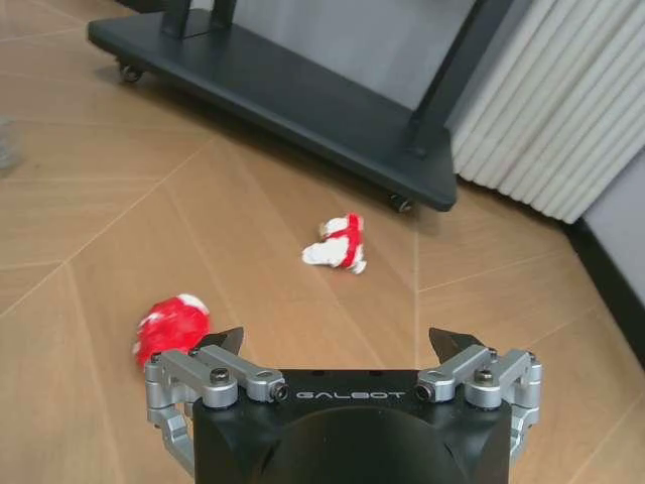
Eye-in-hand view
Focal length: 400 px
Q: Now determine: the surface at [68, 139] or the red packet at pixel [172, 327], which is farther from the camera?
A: The surface at [68, 139]
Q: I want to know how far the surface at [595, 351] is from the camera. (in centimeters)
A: 66.3 cm
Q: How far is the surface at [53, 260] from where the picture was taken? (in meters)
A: 0.407 m
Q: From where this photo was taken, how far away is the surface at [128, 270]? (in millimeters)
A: 433 mm
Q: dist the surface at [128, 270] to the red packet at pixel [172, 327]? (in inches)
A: 4.5 in
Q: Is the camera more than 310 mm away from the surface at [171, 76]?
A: Yes
